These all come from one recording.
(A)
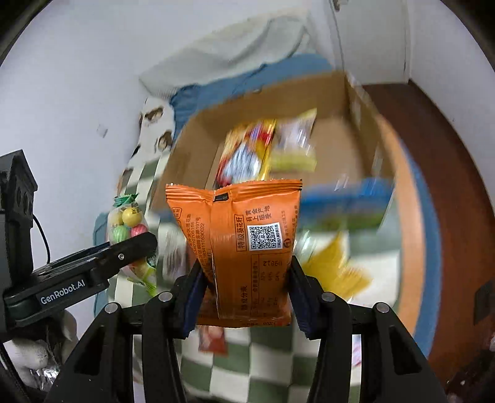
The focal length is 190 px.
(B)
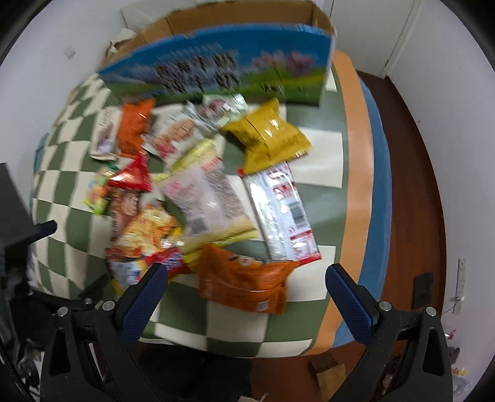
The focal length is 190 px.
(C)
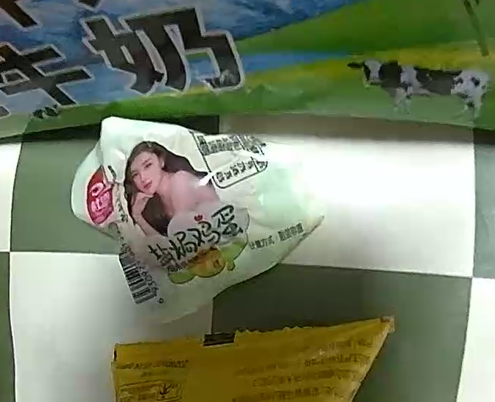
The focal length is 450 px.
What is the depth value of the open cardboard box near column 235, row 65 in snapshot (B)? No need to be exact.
That's 175 mm.
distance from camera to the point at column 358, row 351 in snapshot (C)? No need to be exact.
The point at column 358, row 351 in snapshot (C) sits about 99 mm away.
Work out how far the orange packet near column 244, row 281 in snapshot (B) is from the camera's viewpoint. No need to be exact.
It's 196 mm away.
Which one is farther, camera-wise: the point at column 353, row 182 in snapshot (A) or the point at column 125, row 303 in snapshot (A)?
Looks like the point at column 125, row 303 in snapshot (A).
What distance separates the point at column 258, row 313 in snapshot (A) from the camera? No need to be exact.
I'd say 105 mm.
